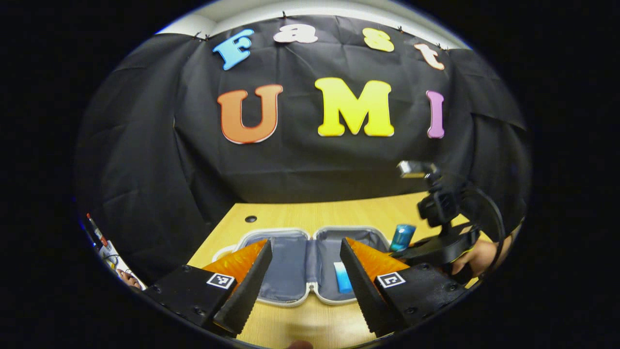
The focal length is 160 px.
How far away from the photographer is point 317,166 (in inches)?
23.66

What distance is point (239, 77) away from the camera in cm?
47.7

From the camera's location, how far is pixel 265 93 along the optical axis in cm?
50.3

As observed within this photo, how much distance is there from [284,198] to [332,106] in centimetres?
47.3

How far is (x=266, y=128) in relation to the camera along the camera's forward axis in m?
0.545

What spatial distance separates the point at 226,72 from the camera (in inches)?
18.28

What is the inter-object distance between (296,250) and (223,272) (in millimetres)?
300

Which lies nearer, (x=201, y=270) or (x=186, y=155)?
(x=201, y=270)

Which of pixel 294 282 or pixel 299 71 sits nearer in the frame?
pixel 294 282

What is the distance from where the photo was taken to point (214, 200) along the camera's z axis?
64.8cm

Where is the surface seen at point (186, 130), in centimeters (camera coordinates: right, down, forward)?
(-58.1, -24.7, 51.9)

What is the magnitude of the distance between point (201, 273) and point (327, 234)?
0.374 m

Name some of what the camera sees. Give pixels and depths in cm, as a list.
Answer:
- suitcase [291,263]: 29.5 cm

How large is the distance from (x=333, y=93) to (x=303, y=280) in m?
0.657

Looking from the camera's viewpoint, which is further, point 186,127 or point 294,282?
point 186,127

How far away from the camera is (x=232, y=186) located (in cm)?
62.9

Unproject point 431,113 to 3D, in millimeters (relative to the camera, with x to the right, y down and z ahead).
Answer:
(578, -337, 489)

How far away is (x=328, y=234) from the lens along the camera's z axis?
394 mm
